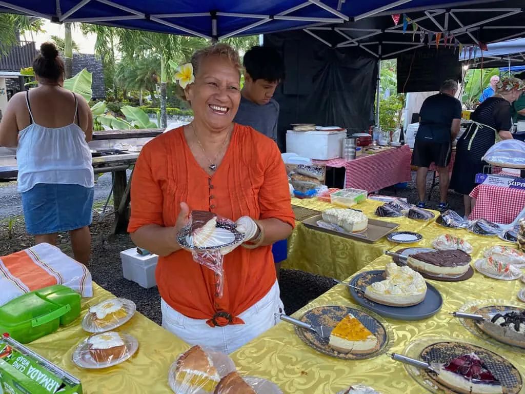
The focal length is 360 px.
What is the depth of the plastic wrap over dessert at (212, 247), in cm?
119.3
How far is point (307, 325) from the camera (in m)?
1.341
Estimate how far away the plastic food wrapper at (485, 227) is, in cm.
250.4
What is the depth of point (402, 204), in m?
3.072
